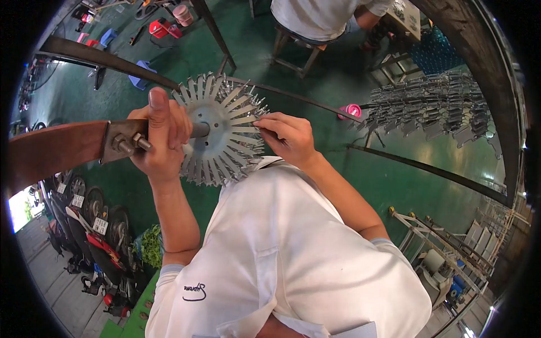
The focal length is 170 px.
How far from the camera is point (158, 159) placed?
5.25 inches

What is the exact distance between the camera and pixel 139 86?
119.8cm

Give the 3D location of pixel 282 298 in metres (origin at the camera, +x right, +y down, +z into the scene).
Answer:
(0.009, 0.123, 0.129)

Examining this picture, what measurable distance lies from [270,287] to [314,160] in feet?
0.844

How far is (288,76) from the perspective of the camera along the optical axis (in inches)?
55.36

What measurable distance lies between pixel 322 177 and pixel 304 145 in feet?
0.337

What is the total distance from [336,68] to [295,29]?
45.64 inches

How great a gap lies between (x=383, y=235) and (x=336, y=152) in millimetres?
1360

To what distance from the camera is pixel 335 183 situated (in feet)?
1.171

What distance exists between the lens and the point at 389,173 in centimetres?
157.3

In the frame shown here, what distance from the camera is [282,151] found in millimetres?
310

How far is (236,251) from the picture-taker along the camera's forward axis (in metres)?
0.202

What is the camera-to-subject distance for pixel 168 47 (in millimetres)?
1179

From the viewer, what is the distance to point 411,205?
1.802m

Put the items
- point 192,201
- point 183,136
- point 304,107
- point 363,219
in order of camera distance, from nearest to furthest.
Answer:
point 183,136
point 363,219
point 192,201
point 304,107

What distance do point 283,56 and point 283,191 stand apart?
1.481 m

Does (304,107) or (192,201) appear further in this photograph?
(304,107)

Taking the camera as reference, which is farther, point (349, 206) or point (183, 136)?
point (349, 206)

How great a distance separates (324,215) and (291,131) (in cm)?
13.9

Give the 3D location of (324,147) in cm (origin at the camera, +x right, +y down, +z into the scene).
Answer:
(49.8, -19.4, 161.6)

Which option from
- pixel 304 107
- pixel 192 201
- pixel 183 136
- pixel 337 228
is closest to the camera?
pixel 183 136

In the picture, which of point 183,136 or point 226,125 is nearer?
point 183,136

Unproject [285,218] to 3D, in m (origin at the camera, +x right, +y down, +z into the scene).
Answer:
(0.018, 0.071, 0.233)
